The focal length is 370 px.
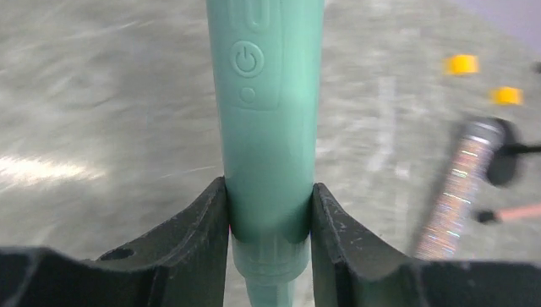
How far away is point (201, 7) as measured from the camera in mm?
356

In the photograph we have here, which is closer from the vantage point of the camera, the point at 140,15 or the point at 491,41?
the point at 140,15

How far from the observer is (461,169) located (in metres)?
0.473

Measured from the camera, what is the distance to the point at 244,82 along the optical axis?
4.02 inches

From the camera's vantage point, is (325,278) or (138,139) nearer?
(325,278)

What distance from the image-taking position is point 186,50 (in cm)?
34.5

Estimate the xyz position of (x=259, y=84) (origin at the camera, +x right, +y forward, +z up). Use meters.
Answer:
(-0.003, 0.102, 0.019)

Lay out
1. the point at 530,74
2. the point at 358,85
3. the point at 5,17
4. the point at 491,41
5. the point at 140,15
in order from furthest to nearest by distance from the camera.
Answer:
the point at 530,74, the point at 491,41, the point at 358,85, the point at 140,15, the point at 5,17

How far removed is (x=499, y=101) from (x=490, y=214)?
0.193 m

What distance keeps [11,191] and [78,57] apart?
0.374ft

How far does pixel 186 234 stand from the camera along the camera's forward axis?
0.091 metres

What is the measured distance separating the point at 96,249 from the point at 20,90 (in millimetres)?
135

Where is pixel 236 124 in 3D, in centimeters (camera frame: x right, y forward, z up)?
(-1.0, 11.1, 0.9)

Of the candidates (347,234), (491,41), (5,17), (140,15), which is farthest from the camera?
(491,41)

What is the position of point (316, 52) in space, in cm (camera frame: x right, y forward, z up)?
(1.3, 10.4, 2.9)

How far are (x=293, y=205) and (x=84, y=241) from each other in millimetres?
232

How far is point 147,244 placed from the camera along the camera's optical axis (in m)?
0.084

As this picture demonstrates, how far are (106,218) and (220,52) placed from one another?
247 mm

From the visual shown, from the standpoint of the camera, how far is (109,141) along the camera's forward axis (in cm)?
30.8

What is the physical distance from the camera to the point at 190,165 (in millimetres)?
338

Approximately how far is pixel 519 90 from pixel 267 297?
0.670m

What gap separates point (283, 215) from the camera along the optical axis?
12.8cm

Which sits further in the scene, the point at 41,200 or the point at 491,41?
the point at 491,41
